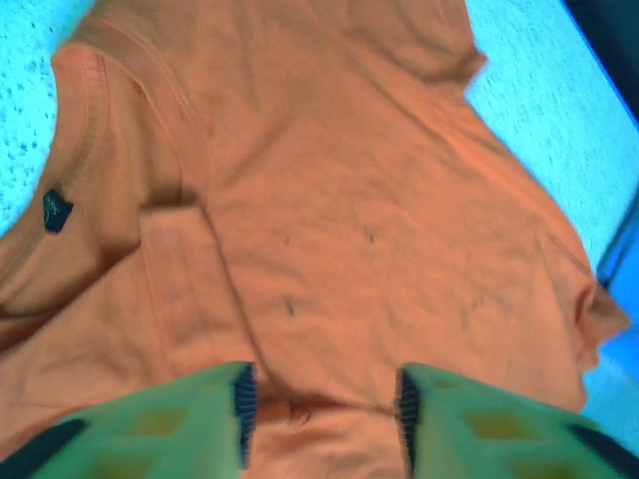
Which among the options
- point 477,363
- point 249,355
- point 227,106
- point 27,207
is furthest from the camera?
point 477,363

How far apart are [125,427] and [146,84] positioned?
0.666ft

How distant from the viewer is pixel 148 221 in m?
0.226

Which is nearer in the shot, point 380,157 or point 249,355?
point 249,355

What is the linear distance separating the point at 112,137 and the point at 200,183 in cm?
5.3

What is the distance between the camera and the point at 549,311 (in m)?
0.433

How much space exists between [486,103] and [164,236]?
0.292 meters

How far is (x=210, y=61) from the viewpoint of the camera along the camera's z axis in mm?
230

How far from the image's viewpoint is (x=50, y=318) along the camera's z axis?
207mm

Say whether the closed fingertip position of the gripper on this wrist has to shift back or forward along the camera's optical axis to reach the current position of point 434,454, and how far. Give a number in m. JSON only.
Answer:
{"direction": "back", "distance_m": 0.027}

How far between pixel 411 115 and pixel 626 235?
1.184 ft

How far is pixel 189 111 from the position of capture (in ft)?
0.750

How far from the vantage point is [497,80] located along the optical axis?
34.7 centimetres

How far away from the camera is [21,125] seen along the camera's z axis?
193 mm

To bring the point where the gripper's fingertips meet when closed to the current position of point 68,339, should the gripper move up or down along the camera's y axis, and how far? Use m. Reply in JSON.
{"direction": "down", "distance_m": 0.022}

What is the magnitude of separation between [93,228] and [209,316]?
8.6 cm

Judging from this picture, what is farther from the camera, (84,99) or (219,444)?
(84,99)

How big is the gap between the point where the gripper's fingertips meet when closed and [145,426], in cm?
4.0

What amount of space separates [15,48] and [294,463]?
1.034 ft

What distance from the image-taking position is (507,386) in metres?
0.415

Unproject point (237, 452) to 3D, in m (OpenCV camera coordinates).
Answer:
(-0.017, 0.045, 0.081)

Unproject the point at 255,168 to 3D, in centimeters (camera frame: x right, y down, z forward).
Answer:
(-4.2, -4.6, 25.2)

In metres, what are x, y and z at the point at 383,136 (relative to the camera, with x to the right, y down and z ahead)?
(0.049, -0.078, 0.296)

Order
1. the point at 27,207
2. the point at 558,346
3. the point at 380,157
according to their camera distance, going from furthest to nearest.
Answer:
the point at 558,346 > the point at 380,157 > the point at 27,207

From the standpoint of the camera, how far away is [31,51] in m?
0.191

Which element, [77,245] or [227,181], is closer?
[77,245]

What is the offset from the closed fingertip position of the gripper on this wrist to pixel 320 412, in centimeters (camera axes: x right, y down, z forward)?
(0.0, 10.0, 20.6)
